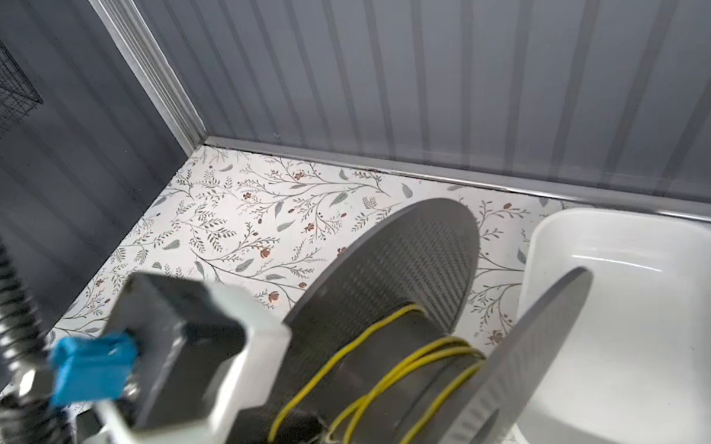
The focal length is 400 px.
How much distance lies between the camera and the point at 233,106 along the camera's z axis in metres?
0.732

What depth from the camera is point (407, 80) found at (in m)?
0.543

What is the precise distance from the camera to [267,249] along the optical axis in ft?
1.876

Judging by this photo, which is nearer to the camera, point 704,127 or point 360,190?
point 704,127

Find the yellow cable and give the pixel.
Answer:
(444, 346)

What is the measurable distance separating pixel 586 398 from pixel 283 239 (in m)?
0.395

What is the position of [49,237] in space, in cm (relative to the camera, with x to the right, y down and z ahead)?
(-49.6, 2.4, 59.4)

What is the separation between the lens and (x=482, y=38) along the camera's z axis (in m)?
0.467

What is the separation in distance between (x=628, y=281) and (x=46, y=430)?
496 mm

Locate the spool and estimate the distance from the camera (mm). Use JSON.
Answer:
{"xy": [388, 266], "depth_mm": 187}

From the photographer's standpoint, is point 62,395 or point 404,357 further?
point 404,357

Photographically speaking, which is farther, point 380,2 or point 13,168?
point 13,168

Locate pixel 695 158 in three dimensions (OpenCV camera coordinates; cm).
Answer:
(36.1, -6.2, 47.4)

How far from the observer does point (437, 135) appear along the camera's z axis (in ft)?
1.939

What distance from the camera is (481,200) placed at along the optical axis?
54.8cm

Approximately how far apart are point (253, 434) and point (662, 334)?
407 mm

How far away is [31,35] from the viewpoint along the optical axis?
53.6 cm

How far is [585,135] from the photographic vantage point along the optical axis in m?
0.503

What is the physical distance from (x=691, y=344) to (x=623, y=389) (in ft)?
0.245
